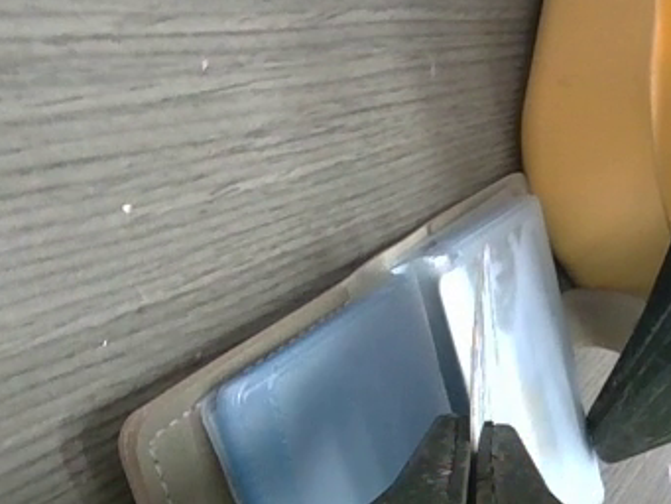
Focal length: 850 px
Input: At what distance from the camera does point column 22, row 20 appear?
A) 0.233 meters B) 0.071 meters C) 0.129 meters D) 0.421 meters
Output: C)
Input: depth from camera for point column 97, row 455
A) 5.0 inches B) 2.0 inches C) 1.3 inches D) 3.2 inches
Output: A)
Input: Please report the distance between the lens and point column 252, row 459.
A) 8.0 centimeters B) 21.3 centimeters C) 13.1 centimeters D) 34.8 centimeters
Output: C)
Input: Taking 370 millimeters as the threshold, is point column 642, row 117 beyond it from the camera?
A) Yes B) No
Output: B)
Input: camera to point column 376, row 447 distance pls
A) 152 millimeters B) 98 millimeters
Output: A)
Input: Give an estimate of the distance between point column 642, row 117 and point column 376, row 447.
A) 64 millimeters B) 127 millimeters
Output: B)
